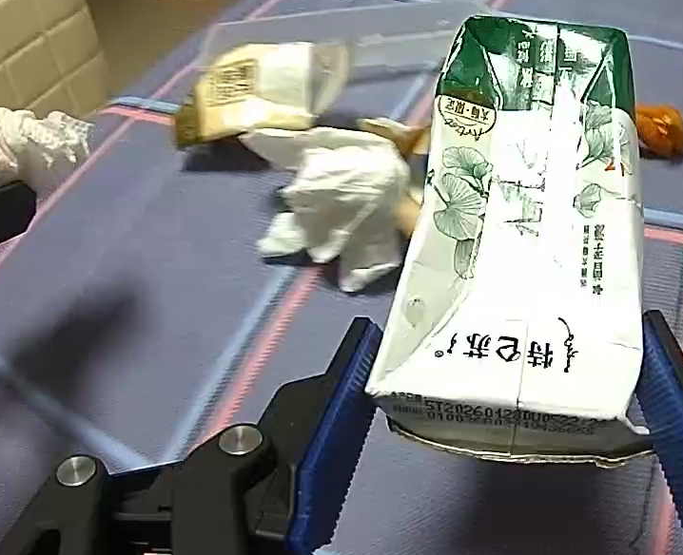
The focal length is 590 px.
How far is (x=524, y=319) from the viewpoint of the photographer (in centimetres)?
10.9

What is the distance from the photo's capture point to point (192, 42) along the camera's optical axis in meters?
0.377

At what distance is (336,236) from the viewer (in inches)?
8.61

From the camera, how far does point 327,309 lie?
223mm

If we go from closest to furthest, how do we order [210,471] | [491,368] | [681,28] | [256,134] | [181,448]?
1. [210,471]
2. [491,368]
3. [181,448]
4. [256,134]
5. [681,28]

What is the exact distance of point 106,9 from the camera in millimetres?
2311

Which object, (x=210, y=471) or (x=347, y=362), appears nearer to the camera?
(x=210, y=471)

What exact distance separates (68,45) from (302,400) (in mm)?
669

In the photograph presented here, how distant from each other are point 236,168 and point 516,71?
0.582 ft

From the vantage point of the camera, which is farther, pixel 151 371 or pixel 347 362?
pixel 151 371

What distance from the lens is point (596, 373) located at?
0.100 m

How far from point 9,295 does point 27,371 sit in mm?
48

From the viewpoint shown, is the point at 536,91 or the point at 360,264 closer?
the point at 536,91

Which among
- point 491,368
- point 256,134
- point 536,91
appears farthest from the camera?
point 256,134

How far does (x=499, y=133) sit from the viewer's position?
129 millimetres

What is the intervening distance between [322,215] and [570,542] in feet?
0.461

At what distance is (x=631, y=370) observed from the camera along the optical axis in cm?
9.8

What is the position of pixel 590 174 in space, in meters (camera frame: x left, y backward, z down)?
(-0.054, -0.118, -0.022)

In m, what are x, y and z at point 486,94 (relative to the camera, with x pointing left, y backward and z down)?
(-0.034, -0.133, -0.044)

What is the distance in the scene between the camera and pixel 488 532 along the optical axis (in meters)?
0.163

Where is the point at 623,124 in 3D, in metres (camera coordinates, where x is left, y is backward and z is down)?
(-0.064, -0.120, -0.035)

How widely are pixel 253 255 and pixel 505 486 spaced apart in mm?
136

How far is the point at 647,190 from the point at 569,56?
0.133 metres
